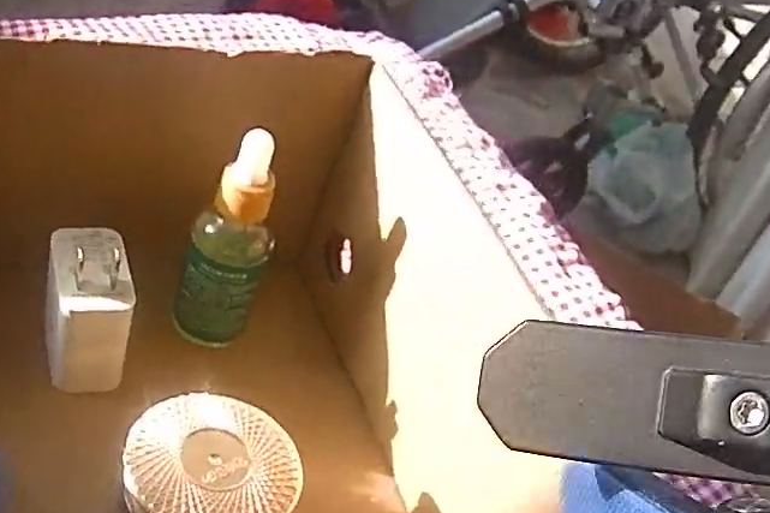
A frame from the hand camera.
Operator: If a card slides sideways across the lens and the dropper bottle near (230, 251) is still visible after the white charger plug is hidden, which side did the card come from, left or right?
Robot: left
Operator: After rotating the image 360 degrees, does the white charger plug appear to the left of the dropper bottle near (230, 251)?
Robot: yes
